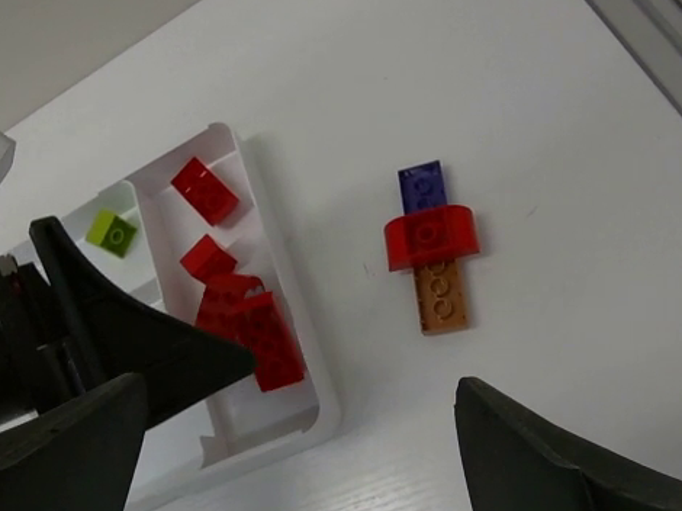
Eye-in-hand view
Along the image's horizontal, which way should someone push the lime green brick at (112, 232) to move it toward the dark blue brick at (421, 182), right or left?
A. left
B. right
B
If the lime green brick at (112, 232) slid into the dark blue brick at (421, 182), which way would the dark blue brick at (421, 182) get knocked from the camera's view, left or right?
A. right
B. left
A
